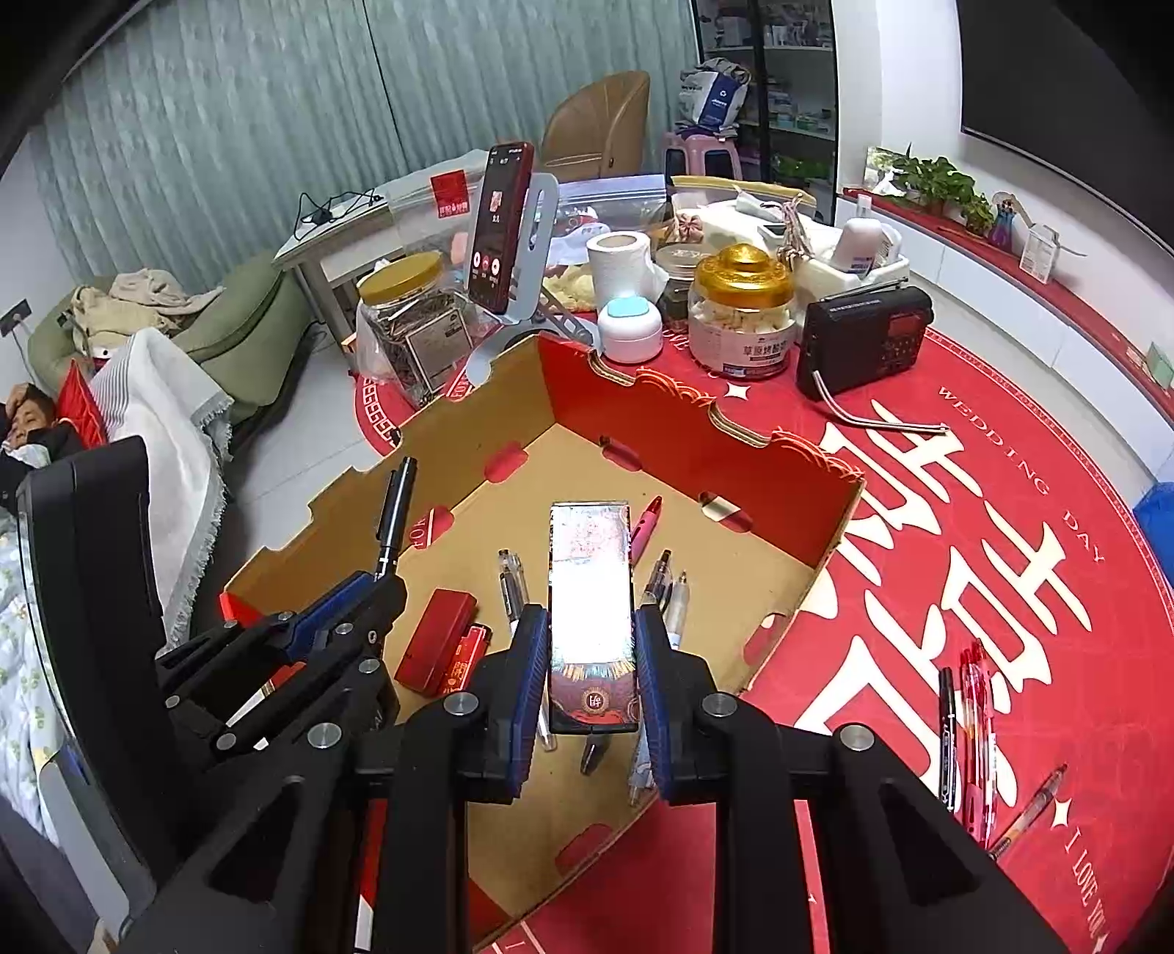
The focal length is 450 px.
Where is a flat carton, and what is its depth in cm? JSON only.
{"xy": [591, 610], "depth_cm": 11.8}
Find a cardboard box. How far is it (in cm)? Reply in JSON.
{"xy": [778, 529], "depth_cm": 26.5}
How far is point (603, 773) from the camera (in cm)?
20.7
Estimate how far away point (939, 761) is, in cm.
17.0
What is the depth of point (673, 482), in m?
0.312
